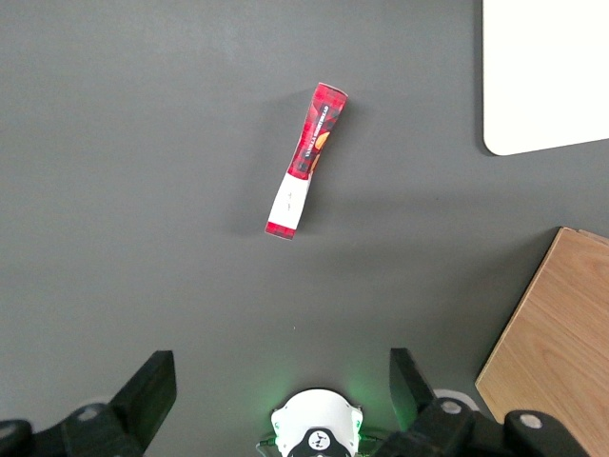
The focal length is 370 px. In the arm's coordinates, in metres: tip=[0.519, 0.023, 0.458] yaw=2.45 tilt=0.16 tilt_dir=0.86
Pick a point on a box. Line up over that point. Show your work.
Box: pixel (304, 162)
Spot straight below the gripper: (297, 178)
Error right in the picture ≈ 0.011 m
Error up in the picture ≈ 0.025 m
Picture right, in the arm's axes = (cos(yaw), sin(yaw)) = (cos(2.45), sin(2.45)) = (-0.770, 0.638)
Picture up, in the arm's axes = (-sin(yaw), cos(yaw)) = (-0.638, -0.770)
Move = error right · picture right + error up · picture up = 0.011 · (-0.770, 0.638) + 0.025 · (-0.638, -0.770) = (-0.024, -0.012) m
Target = tip + move = (0.519, 0.023) + (-0.024, -0.012) = (0.495, 0.011) m
Length of the move = √((-0.024)² + (-0.012)²) = 0.027 m
Lined up before the move (within 0.02 m)? 0.027 ≥ 0.02, so no
